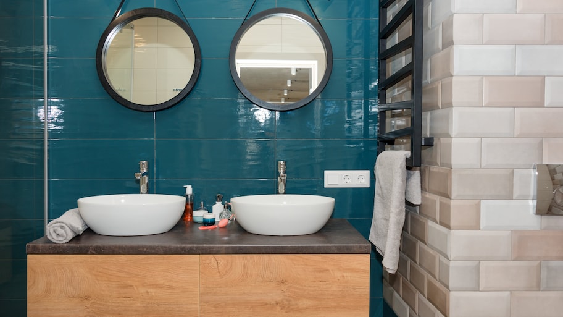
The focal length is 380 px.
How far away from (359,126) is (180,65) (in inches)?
39.9

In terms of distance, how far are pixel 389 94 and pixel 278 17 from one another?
28.3 inches

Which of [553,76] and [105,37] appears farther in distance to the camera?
[105,37]

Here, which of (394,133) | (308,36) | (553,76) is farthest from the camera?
(308,36)

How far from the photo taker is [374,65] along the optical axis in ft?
6.80

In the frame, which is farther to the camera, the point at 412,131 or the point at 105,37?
the point at 105,37

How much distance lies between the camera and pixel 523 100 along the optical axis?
52.1 inches

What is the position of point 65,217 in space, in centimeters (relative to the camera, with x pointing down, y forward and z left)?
(24, 157, 89)

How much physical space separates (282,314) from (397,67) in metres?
1.27

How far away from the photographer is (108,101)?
6.68ft

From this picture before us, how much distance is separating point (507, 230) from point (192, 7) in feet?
5.89

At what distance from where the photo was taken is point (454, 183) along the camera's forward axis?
1339mm

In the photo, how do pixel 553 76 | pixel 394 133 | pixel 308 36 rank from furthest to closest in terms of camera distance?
pixel 308 36 > pixel 394 133 > pixel 553 76

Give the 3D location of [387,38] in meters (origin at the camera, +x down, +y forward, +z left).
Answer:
(-0.64, 2.03, -0.57)

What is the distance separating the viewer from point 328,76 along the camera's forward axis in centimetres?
203

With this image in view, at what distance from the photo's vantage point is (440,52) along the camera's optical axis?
1.44 metres

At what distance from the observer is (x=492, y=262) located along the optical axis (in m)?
1.34

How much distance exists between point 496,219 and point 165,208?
126cm

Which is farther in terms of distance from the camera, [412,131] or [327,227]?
[327,227]

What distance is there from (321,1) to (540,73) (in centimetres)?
115

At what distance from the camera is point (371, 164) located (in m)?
2.08

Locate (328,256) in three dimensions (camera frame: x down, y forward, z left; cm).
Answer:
(38, 148, -18)

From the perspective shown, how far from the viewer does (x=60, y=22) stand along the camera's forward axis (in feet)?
6.65
